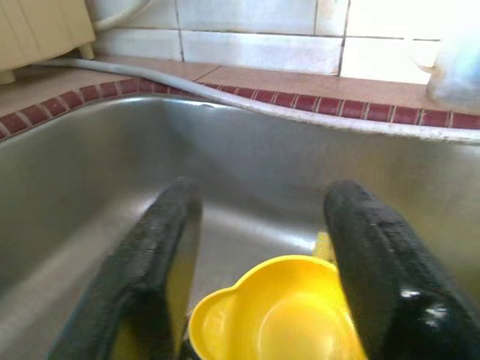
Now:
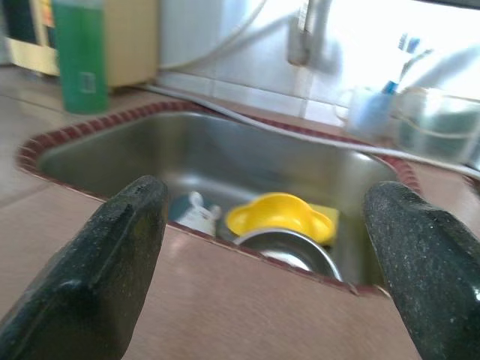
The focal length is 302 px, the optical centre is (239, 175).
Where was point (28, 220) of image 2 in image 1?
out of view
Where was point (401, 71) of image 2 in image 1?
out of view
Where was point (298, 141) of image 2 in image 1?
[334, 130]
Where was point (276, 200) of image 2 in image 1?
[294, 265]
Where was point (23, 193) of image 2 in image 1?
out of view
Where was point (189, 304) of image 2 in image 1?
out of view
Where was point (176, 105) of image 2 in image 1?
[112, 88]
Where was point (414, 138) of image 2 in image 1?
out of view
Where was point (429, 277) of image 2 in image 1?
on the gripper
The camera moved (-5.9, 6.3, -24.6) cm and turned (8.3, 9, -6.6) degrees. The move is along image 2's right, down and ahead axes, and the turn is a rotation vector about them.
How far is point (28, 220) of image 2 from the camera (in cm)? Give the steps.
In image 1: out of view, so can't triangulate
Depth by eye ≈ 21.1 cm
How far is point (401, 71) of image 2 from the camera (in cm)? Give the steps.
In image 1: out of view, so can't triangulate
Depth by eye ≈ 43.2 cm
